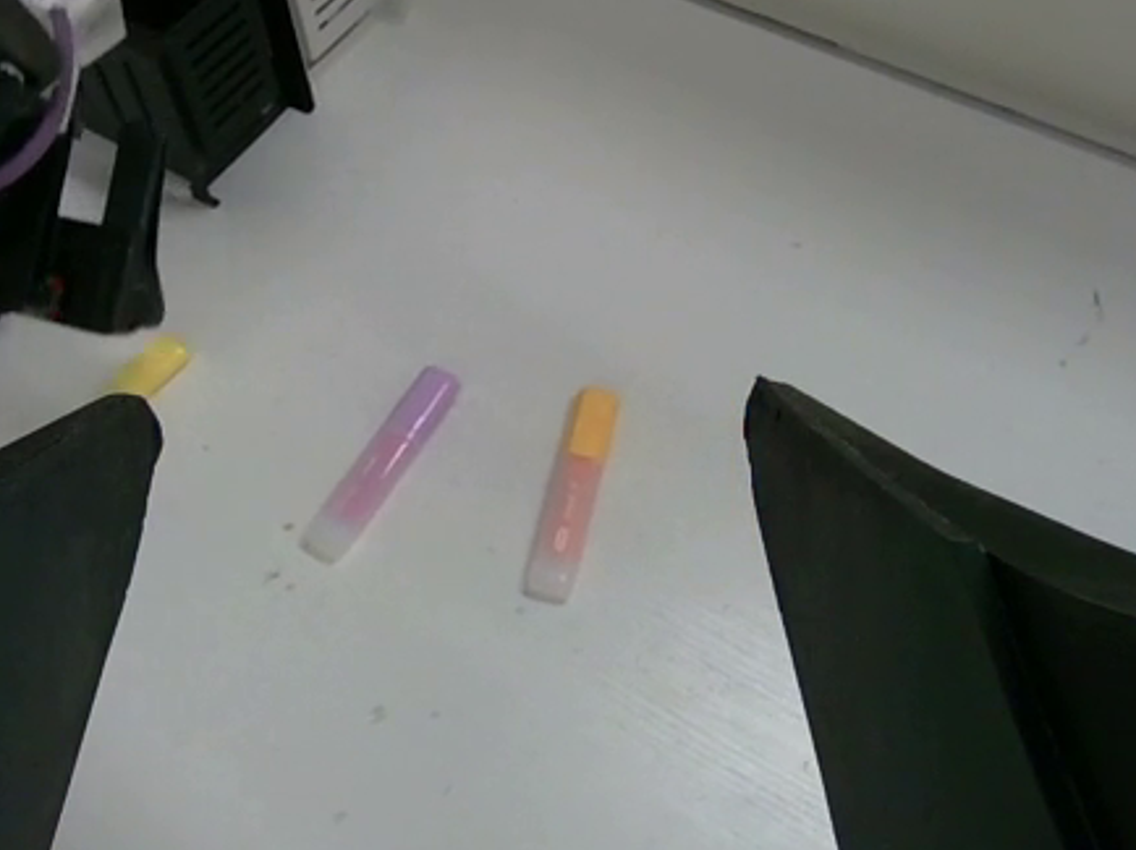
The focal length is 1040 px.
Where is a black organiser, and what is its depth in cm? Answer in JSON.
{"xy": [208, 66], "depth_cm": 62.7}
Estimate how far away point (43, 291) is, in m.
0.463
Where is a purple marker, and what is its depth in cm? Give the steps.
Position in the image: (430, 398)
Opposite edges: (314, 557), (449, 373)
Span in pixels = √((449 − 314)² + (557 − 373)²) = 228 px
Real span ≈ 12.4 cm
Distance from the camera = focal length × real span / span in pixels = 1040 × 12.4 / 228 = 56.6 cm
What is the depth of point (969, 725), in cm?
8.1
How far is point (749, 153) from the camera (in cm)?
68.3
